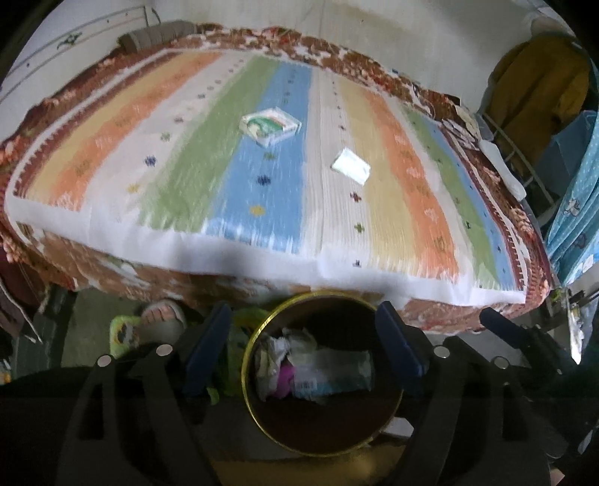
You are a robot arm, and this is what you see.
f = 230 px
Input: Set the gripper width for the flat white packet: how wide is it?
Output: I'd put it at 6.8 cm.
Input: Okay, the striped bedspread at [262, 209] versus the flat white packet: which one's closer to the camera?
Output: It looks like the striped bedspread is nearer.
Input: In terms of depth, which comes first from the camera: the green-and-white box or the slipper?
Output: That's the green-and-white box.
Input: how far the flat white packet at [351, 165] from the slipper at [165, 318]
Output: It's about 49.4 cm.
